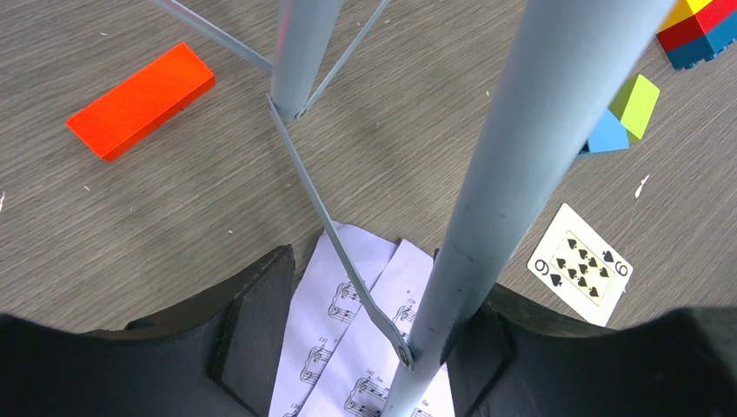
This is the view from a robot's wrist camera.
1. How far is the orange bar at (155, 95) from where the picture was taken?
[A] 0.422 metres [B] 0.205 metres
[B]
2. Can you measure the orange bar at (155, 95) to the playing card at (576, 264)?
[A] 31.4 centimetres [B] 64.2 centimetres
[A]
